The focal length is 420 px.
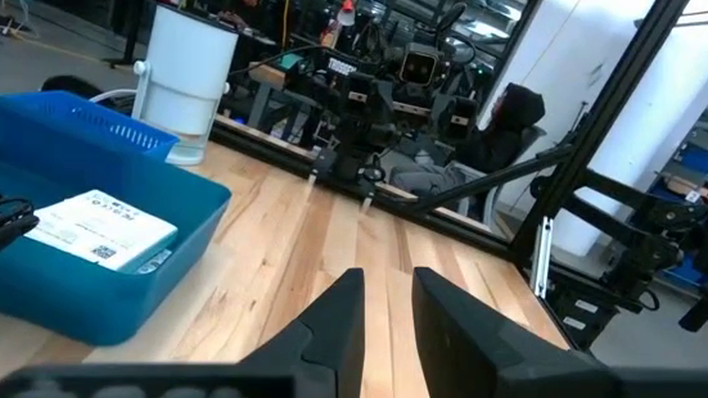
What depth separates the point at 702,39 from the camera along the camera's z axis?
137.14 inches

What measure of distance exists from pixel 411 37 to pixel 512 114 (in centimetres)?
185.0

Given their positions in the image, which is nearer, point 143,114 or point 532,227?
point 143,114

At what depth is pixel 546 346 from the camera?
0.214ft

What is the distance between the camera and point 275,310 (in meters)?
0.38

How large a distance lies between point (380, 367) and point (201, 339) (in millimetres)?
157

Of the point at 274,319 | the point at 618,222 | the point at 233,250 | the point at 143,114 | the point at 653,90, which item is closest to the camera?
the point at 274,319

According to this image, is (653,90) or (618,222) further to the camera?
(653,90)

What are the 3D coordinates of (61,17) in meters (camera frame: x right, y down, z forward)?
(-3.221, -1.998, 4.616)

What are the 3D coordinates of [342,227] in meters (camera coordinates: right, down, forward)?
(-0.017, 0.043, 0.620)

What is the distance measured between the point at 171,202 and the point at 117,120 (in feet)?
0.56

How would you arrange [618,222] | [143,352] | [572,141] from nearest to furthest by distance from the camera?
[143,352] < [572,141] < [618,222]

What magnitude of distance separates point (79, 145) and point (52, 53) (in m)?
4.07

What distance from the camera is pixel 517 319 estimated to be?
1.880 ft

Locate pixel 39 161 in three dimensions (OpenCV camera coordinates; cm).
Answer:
(-31.2, -3.7, 41.1)

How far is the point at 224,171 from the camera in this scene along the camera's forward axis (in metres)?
0.63

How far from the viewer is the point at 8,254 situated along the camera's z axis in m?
0.25

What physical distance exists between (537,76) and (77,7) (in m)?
4.91

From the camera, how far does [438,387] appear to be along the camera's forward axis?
0.08 metres

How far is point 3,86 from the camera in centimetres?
259.9

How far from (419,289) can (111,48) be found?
206.77 inches

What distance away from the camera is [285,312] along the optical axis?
0.39 meters

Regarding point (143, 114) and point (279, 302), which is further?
point (143, 114)
